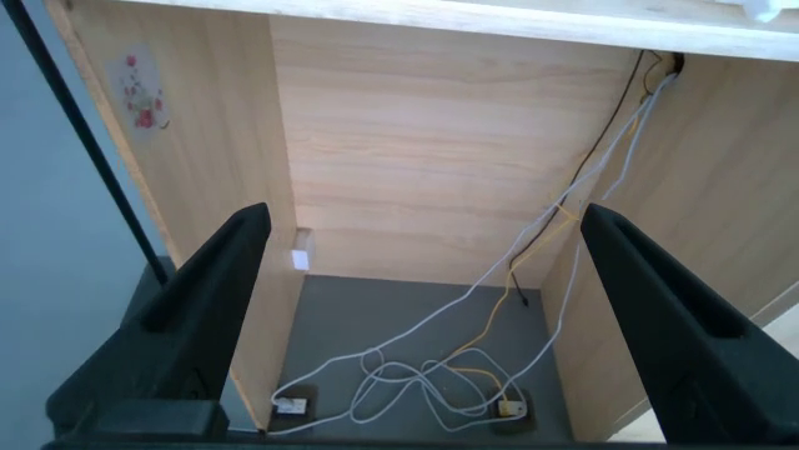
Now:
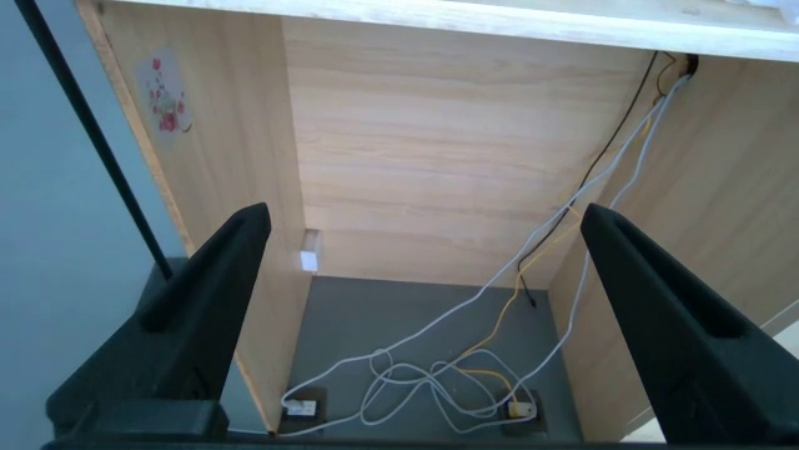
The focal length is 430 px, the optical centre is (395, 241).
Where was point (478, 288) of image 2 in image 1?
[469, 286]
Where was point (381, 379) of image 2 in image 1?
[372, 377]
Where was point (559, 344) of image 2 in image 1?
[550, 342]
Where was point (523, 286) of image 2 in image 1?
[515, 285]
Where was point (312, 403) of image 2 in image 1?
[303, 401]
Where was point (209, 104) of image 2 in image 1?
[189, 101]
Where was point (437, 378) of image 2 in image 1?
[428, 376]
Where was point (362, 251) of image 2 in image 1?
[354, 250]
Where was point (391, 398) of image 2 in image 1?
[381, 396]
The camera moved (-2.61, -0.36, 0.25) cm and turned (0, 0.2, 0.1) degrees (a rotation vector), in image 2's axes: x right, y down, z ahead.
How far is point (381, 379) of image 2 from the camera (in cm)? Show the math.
Same point in image 1: (372, 377)
Lens distortion: small
With the camera's turn undone = (372, 377) rotated by (0, -0.2, -0.1) degrees = (371, 377)
Disparity in x = 371 - 381 = -10 px
Pixels from centre = 371 - 395 = -24 px
Depth = (focal length · move right - pixels from centre · move ahead) / disparity = (430 · (-2.61) - (-24) · 0.25) / (-10) = (-1122.3 - (-6)) / (-10) = -1116.3 / (-10) = 111.6 cm
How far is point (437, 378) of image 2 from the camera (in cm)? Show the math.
Same point in image 1: (428, 376)
Lens distortion: small
With the camera's turn undone = (428, 376) rotated by (0, -0.2, -0.1) degrees = (427, 376)
Disparity in x = 427 - 437 = -10 px
Pixels from centre = 427 - 395 = 32 px
Depth = (focal length · move right - pixels from centre · move ahead) / disparity = (430 · (-2.61) - 32 · 0.25) / (-10) = (-1122.3 - 8) / (-10) = -1130.3 / (-10) = 113.0 cm
